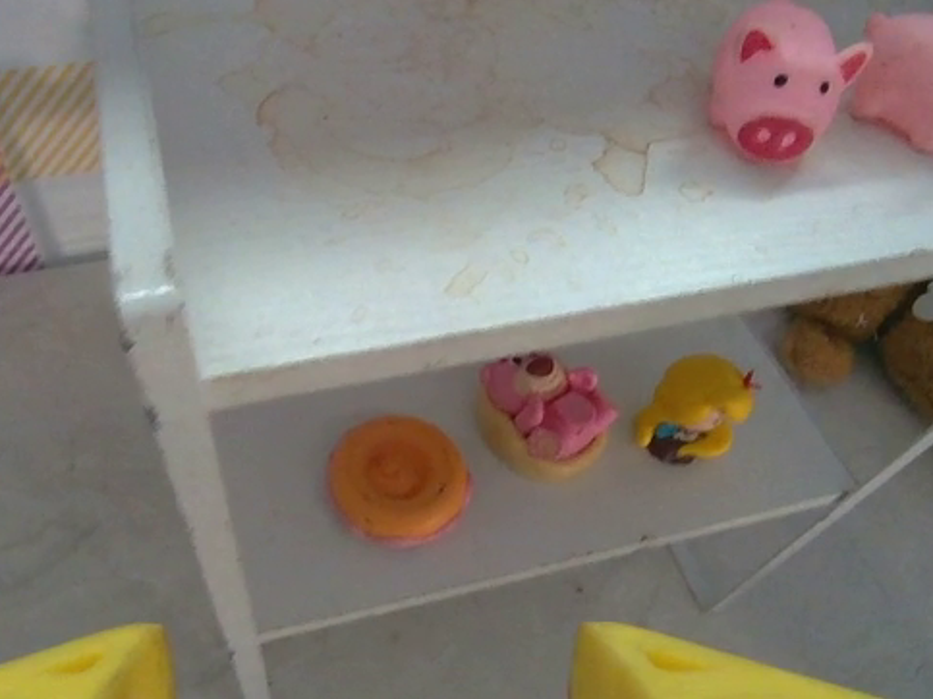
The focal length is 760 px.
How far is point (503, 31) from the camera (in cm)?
23.4
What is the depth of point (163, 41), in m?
0.22
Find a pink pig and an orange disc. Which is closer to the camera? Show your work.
Pink pig: pixel (783, 76), depth ≈ 18.9 cm
Orange disc: pixel (400, 481), depth ≈ 31.7 cm
Depths: 18.9 < 31.7
Answer: pink pig
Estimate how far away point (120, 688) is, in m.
0.08
